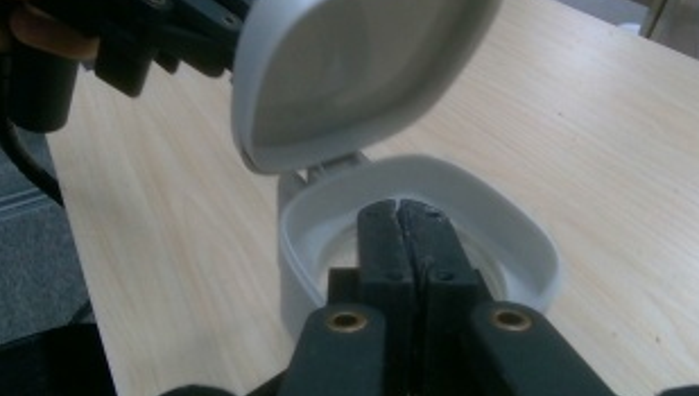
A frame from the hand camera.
Identify whichever of point (125, 340) and point (206, 46) lies farther from the camera. Use a full sentence.
=> Of point (125, 340) and point (206, 46), the one with the larger depth is point (125, 340).
Tell me the distance between point (206, 351) and point (593, 225). (Unit: cm) Use a full sentence.
=> Measured point to point, point (206, 351) and point (593, 225) are 23.7 cm apart.
How far into the scene is point (14, 385), counting from the camera? (Unit: cm) Use a full sentence.
=> The depth of point (14, 385) is 37.3 cm.
please estimate depth for point (136, 254)
(Unit: cm) Use a full sentence.
=> In camera coordinates, point (136, 254) has a depth of 27.1 cm.
Say how far point (206, 46) is from point (14, 385). (Unit: cm) Use a full sentence.
=> In the real scene, point (206, 46) and point (14, 385) are separated by 35.9 cm, point to point.
What's the camera's distance to point (593, 225)? (Unit: cm) Use a full sentence.
=> Relative to the camera, point (593, 225) sits at a depth of 30.3 cm.
Measure point (125, 340) to point (136, 254), straight line. (Unit: cm) Use a full sentence.
=> The distance from point (125, 340) to point (136, 254) is 5.6 cm.
